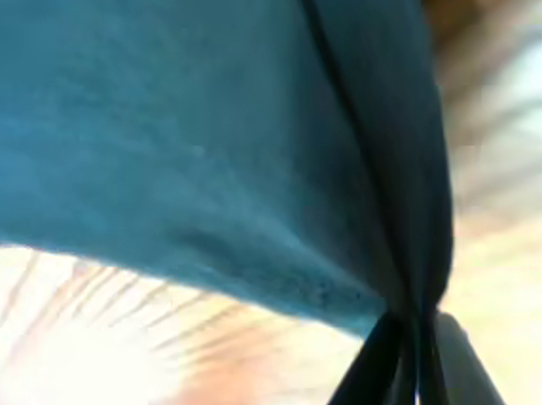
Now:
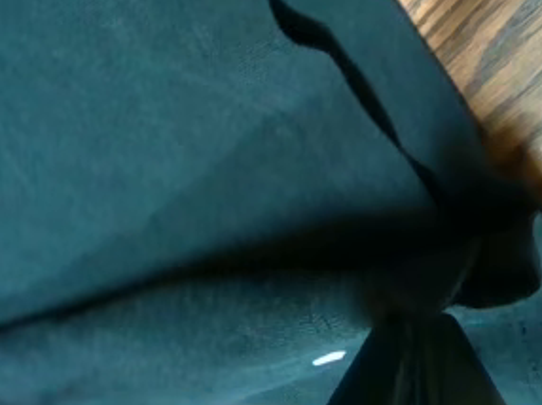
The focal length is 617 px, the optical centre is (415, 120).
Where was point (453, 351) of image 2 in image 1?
on the gripper
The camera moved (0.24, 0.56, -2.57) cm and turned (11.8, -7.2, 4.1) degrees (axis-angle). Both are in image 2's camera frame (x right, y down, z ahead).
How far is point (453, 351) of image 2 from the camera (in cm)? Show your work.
Same point in image 1: it moves with the camera, so can't triangulate
Estimated depth ≈ 7.7 cm
